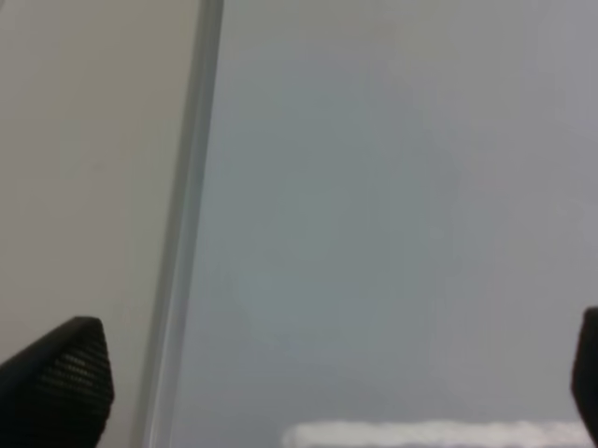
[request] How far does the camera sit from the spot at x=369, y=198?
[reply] approximately 43.3cm
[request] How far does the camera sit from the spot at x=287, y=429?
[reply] approximately 36.7cm
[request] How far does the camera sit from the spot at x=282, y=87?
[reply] approximately 48.1cm
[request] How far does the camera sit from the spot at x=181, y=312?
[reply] approximately 40.7cm
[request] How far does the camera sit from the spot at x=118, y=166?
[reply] approximately 46.3cm
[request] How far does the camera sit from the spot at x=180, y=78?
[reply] approximately 49.8cm
